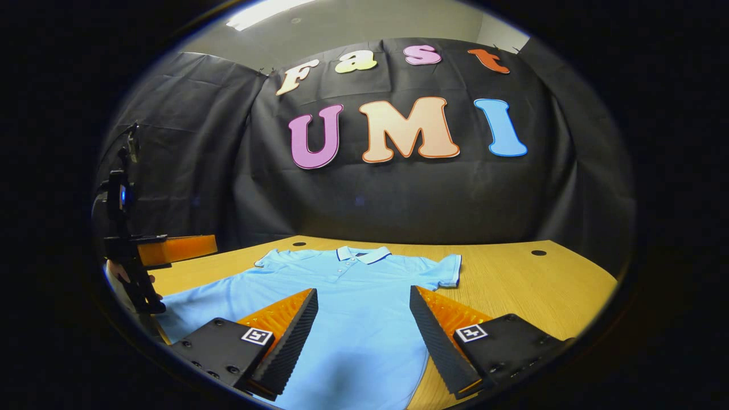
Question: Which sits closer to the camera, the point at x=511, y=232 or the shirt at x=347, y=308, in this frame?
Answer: shirt at x=347, y=308

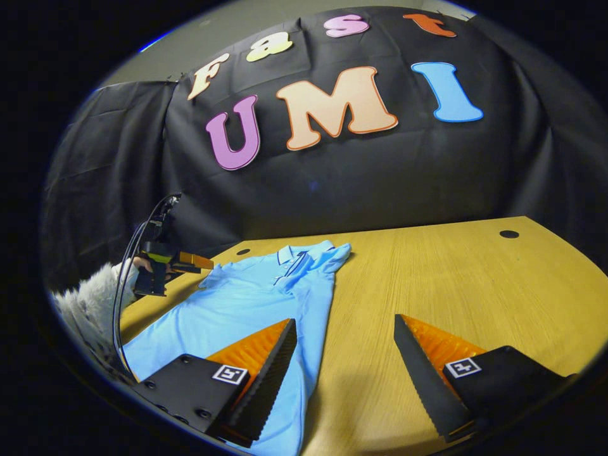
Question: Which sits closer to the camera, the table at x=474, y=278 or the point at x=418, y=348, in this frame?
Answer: point at x=418, y=348

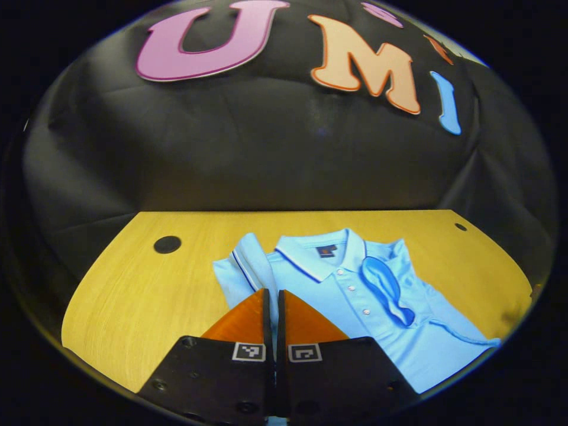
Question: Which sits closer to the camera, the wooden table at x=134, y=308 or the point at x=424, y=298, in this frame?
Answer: wooden table at x=134, y=308

